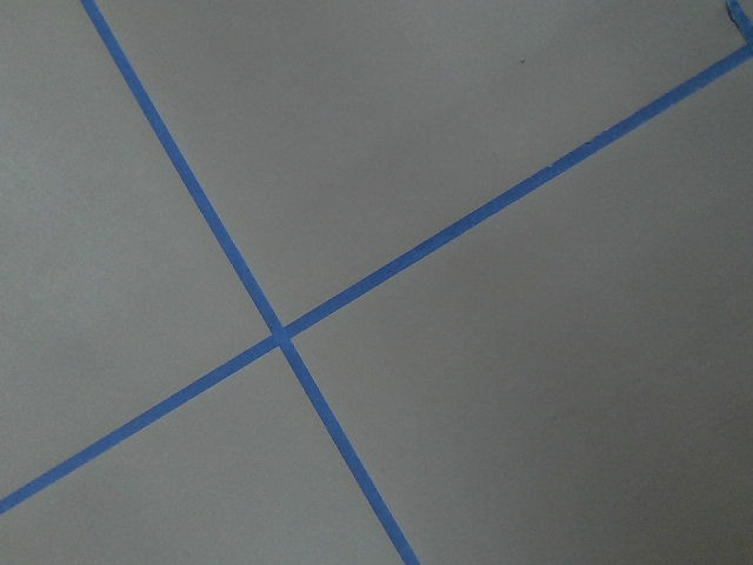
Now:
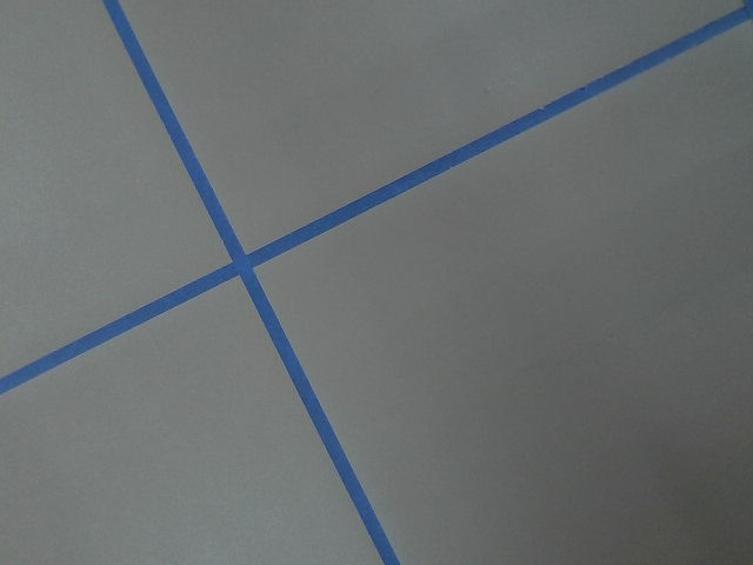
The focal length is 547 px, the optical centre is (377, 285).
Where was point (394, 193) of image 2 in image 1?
[415, 259]
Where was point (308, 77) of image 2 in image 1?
[328, 159]
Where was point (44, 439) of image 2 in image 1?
[118, 506]
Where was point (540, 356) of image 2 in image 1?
[570, 404]
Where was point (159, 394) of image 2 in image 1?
[216, 460]
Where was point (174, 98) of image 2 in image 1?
[210, 190]
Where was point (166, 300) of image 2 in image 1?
[216, 374]
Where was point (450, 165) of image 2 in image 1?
[465, 228]
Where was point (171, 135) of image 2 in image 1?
[210, 224]
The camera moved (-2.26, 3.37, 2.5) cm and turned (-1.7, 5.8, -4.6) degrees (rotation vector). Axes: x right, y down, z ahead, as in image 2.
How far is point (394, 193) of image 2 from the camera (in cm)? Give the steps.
In image 1: (415, 259)
Lens distortion: small
Without the rotation = (415, 259) rotated by (1.7, -5.8, 4.6) degrees = (362, 244)
Disparity in y = 244 − 193 = 51 px
Pixels from centre = 244 − 285 = -41 px
Depth = (focal length × move down − pixels from centre × move ahead) ÷ disparity = (547 × 3.37 − (-41) × 2.5) ÷ 51 = (1843.39 − (-102.5)) ÷ 51 = 1945.89 ÷ 51 = 38.2 cm
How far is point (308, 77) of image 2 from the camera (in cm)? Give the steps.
In image 1: (328, 159)
Lens distortion: small
Without the rotation = (328, 159) rotated by (1.7, -5.8, 4.6) degrees = (282, 134)
Disparity in y = 134 − 77 = 57 px
Pixels from centre = 134 − 285 = -151 px
Depth = (focal length × move down − pixels from centre × move ahead) ÷ disparity = (547 × 3.37 − (-151) × 2.5) ÷ 57 = (1843.39 − (-377.5)) ÷ 57 = 2220.89 ÷ 57 = 39.0 cm
